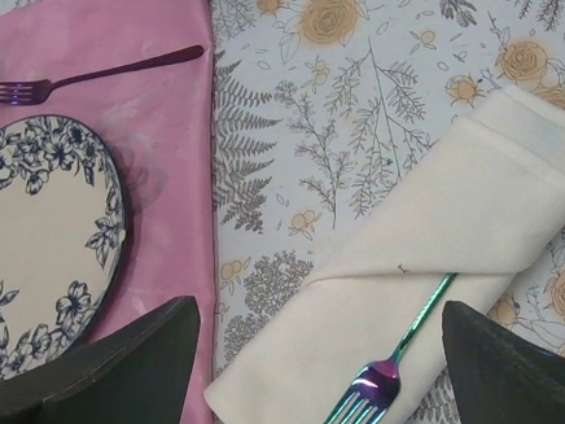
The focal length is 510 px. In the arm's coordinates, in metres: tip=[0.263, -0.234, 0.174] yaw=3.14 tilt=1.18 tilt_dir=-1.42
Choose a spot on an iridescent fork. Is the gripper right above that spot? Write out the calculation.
Iridescent fork: at (372, 392)
Spot straight below the gripper: (407, 349)
Offset right in the image ≈ -0.021 m
Offset up in the image ≈ -0.022 m
Image right, in the arm's axes = (cos(yaw), sin(yaw)) = (cos(3.14), sin(3.14)) = (-1.000, 0.002)
Image up, in the arm's axes = (-sin(yaw), cos(yaw)) = (-0.002, -1.000)
Move = offset right × image right + offset up × image up = -0.021 × (-1.000, 0.002) + (-0.022) × (-0.002, -1.000) = (0.021, 0.022) m
Goal = tip + move = (0.263, -0.234) + (0.021, 0.022) = (0.284, -0.212) m
Distance to move = √(0.021² + 0.022²) = 0.030 m
Lined up (within 0.02 m)? 0.030 ≥ 0.02, so no
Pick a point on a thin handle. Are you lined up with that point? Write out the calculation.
Thin handle: at (446, 282)
Spot straight below the gripper: (407, 349)
Offset right in the image ≈ 0.023 m
Offset up in the image ≈ 0.033 m
Image right, in the arm's axes = (cos(yaw), sin(yaw)) = (cos(3.14), sin(3.14)) = (-1.000, 0.002)
Image up, in the arm's axes = (-sin(yaw), cos(yaw)) = (-0.002, -1.000)
Move = offset right × image right + offset up × image up = 0.023 × (-1.000, 0.002) + 0.033 × (-0.002, -1.000) = (-0.023, -0.033) m
Goal = tip + move = (0.263, -0.234) + (-0.023, -0.033) = (0.240, -0.267) m
Distance to move = √((-0.023)² + (-0.033)²) = 0.040 m
Lined up (within 0.02 m)? 0.040 ≥ 0.02, so no
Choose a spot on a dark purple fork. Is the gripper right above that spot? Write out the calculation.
Dark purple fork: at (20, 94)
Spot straight below the gripper: (407, 349)
Offset right in the image ≈ -0.340 m
Offset up in the image ≈ 0.234 m
Image right, in the arm's axes = (cos(yaw), sin(yaw)) = (cos(3.14), sin(3.14)) = (-1.000, 0.002)
Image up, in the arm's axes = (-sin(yaw), cos(yaw)) = (-0.002, -1.000)
Move = offset right × image right + offset up × image up = -0.340 × (-1.000, 0.002) + 0.234 × (-0.002, -1.000) = (0.340, -0.235) m
Goal = tip + move = (0.263, -0.234) + (0.340, -0.235) = (0.603, -0.469) m
Distance to move = √(0.340² + (-0.235)²) = 0.413 m
Lined up (within 0.02 m)? 0.413 ≥ 0.02, so no
